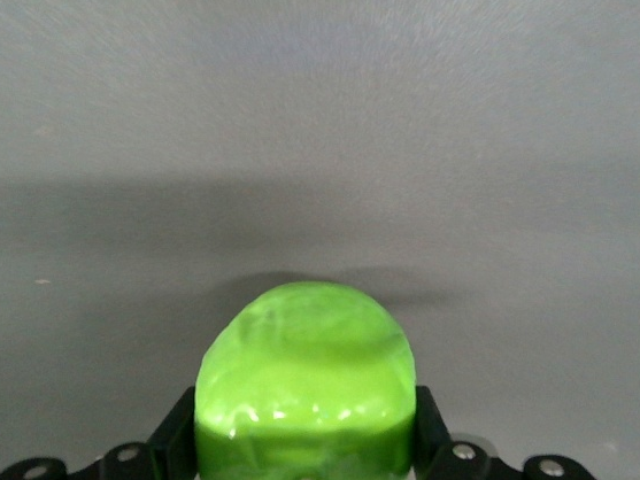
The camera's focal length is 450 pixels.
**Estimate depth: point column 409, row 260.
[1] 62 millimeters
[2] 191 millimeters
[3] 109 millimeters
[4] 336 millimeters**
[2] 191 millimeters

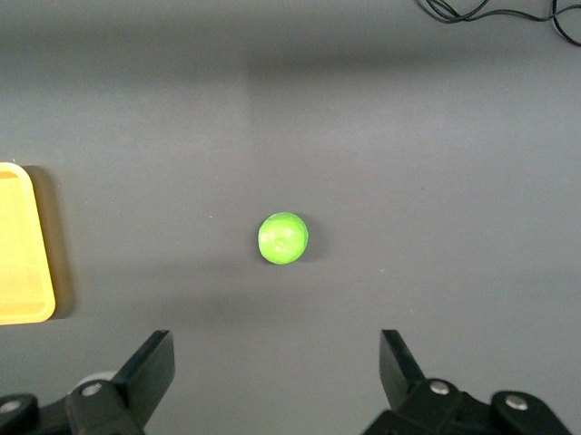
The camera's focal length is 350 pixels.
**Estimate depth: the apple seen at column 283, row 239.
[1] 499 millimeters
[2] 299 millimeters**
[1] 499 millimeters

